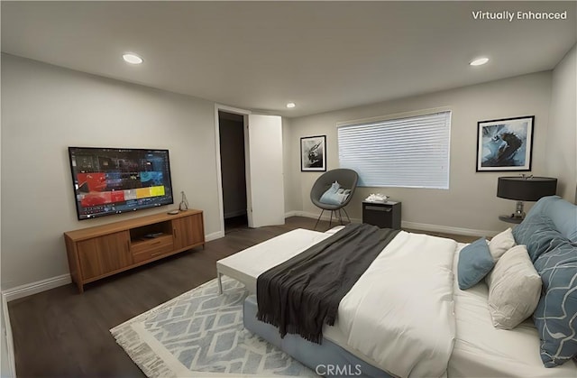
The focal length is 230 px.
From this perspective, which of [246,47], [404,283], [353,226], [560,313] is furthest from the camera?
[353,226]

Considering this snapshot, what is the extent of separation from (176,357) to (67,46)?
279 cm

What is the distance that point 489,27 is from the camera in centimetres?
196

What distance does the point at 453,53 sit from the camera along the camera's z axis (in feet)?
7.95

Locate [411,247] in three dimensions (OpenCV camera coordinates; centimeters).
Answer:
(107, 51, 200)

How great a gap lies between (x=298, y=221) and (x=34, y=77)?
4.39 m

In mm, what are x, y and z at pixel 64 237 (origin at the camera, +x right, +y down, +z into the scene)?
(-2480, 539, 2547)

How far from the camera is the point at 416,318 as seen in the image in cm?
113

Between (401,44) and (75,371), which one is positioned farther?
(401,44)

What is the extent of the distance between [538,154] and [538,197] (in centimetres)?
120

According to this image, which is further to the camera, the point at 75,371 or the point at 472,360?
the point at 75,371

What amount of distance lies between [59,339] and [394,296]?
246 centimetres

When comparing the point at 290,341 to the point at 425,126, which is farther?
the point at 425,126

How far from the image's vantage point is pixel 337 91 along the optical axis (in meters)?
3.59

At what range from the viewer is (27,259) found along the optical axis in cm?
237

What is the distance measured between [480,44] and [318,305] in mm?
2841

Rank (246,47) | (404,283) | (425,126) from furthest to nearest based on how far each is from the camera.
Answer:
(425,126) → (246,47) → (404,283)

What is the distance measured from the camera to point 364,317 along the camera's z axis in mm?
1204

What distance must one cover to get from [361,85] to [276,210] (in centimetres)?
287

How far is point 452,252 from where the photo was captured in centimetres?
191

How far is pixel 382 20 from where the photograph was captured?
184cm

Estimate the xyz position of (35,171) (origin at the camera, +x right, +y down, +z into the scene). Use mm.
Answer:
(-2611, -177, 2375)

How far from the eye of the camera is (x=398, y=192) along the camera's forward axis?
4.32 meters
